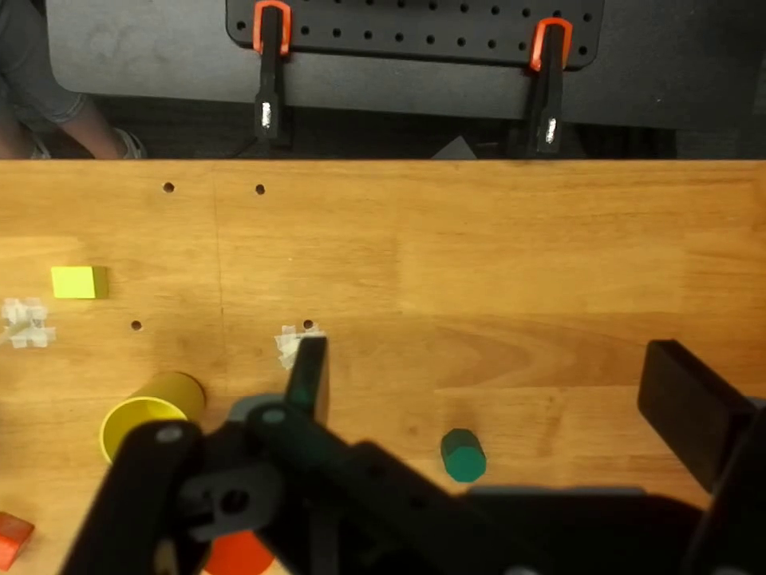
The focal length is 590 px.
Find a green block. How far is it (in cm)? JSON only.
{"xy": [463, 455], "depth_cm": 55.0}
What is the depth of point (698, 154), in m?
1.28
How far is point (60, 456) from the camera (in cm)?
57.4
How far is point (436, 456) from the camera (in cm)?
59.1
